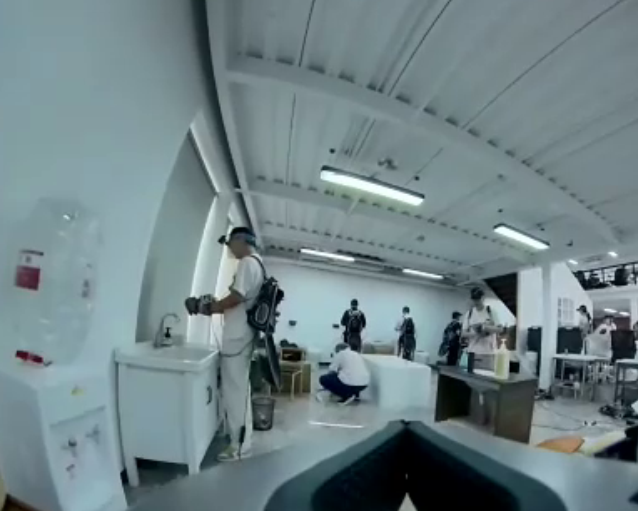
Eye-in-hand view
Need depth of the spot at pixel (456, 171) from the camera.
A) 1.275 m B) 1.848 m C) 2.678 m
C

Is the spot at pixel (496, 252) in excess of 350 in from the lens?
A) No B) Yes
A

